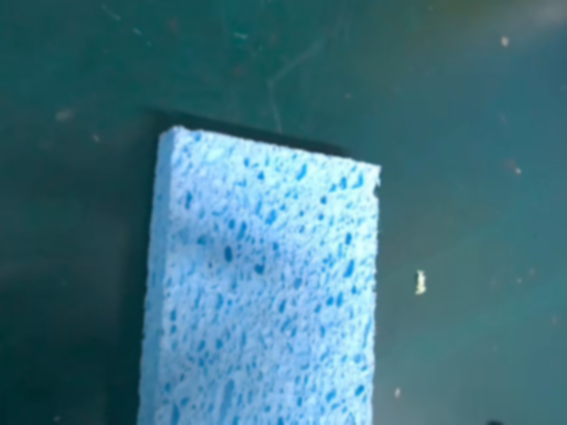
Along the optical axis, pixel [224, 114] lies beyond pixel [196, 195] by 2.0 cm.
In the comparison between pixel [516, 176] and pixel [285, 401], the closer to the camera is pixel [285, 401].
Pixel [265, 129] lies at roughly 14.6 cm from the camera.
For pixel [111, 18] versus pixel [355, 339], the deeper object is pixel [355, 339].
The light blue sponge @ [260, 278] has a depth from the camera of 12.8 cm.
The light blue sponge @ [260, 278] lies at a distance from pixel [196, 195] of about 3.0 cm.
